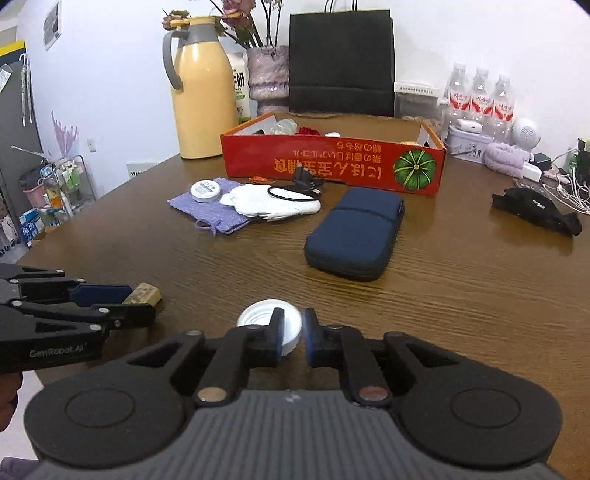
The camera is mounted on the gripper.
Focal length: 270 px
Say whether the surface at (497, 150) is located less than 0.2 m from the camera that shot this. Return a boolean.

false

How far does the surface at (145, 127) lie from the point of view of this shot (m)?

0.962 m or so.

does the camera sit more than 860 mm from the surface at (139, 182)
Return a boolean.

false

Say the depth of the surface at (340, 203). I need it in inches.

The camera is 10.8 in from the surface at (340, 203).

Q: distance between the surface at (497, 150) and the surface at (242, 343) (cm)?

~58.1 cm

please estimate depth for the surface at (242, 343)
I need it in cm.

The depth is 8.4 cm.

